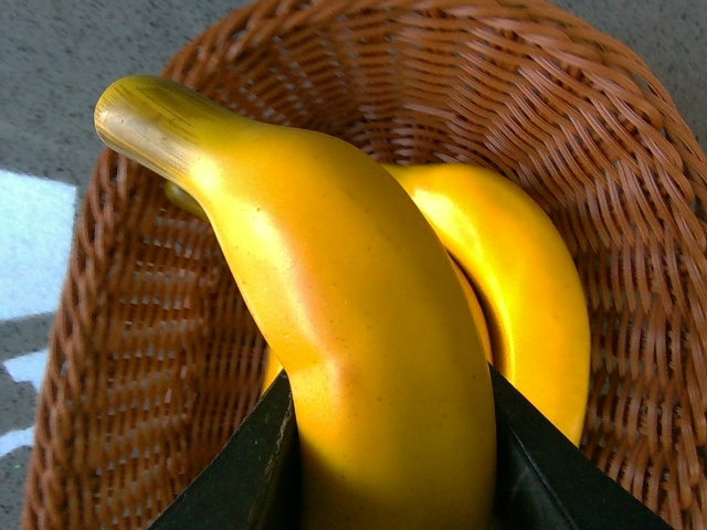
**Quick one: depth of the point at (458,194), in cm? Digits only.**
16.7

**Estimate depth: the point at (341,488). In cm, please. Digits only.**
6.9

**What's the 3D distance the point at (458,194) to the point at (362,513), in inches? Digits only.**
5.0

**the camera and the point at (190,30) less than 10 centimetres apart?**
no

